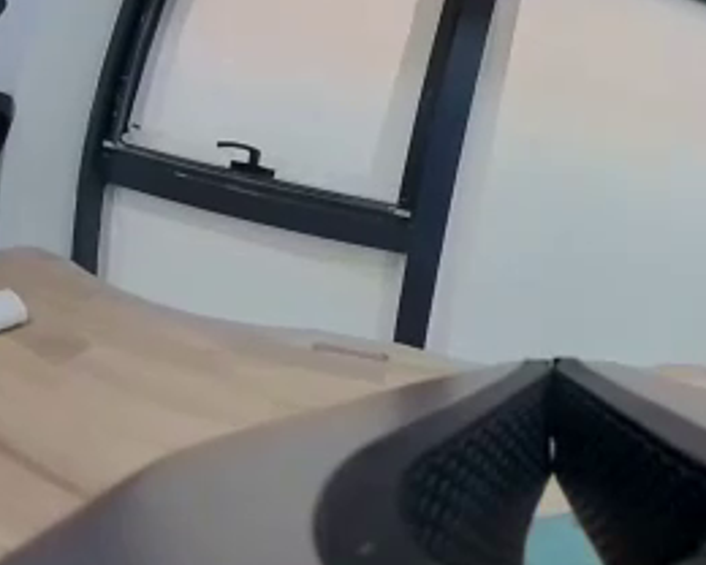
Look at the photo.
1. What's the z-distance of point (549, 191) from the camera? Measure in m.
0.908m
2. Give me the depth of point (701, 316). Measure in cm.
88.8cm
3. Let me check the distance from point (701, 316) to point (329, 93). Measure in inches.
46.6in
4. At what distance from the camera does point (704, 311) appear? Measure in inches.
34.7in
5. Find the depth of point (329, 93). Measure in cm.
96.3cm
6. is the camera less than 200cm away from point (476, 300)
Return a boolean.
true
